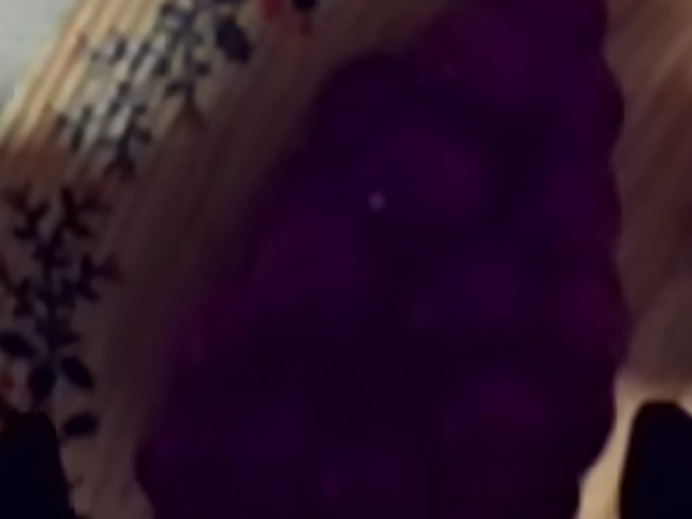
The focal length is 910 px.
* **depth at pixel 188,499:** 11.9 cm
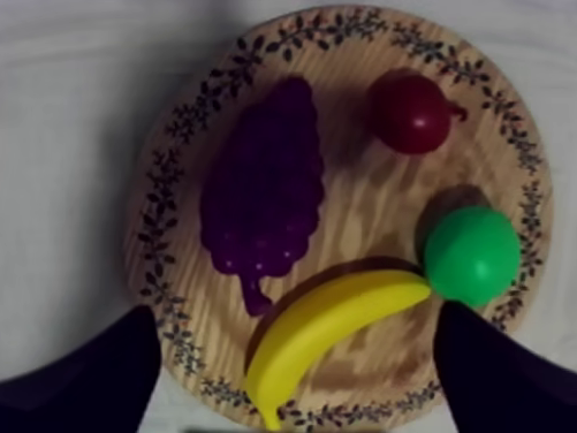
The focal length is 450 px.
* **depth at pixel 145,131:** 24.7 cm
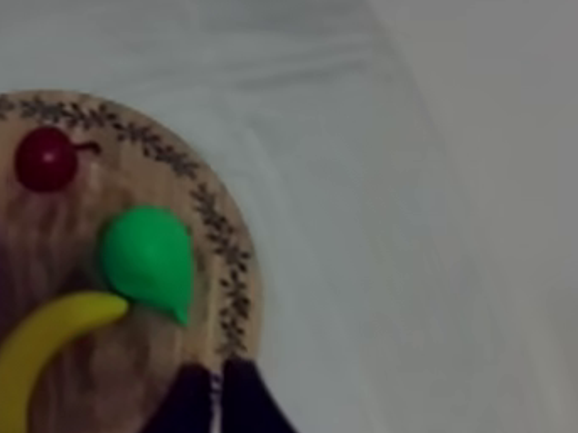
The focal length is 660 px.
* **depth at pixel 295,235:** 53.8 cm
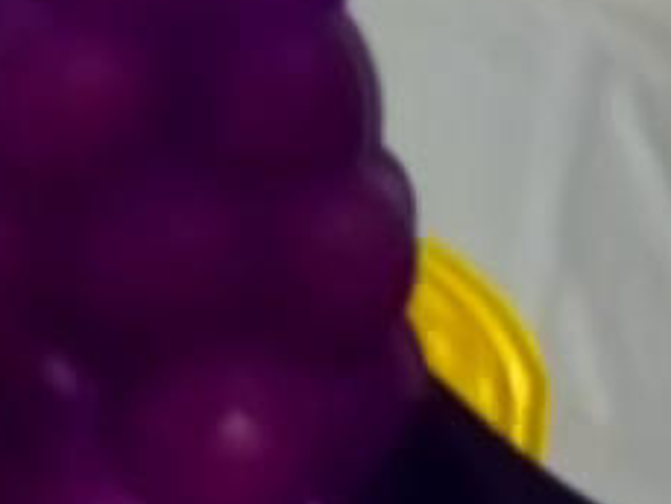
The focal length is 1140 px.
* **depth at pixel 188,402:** 9.4 cm
